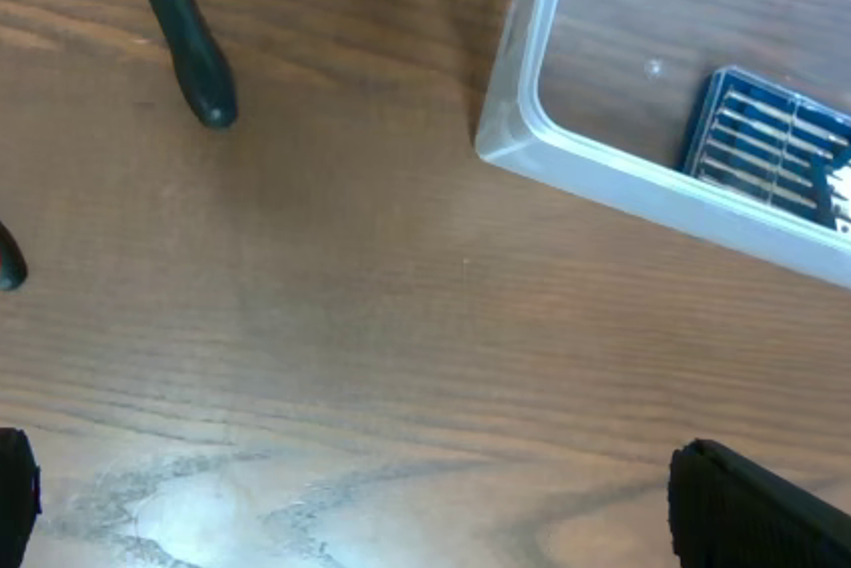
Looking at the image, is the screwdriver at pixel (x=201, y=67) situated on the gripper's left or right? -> Left
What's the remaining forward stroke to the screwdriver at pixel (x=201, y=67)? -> ~24.1 cm
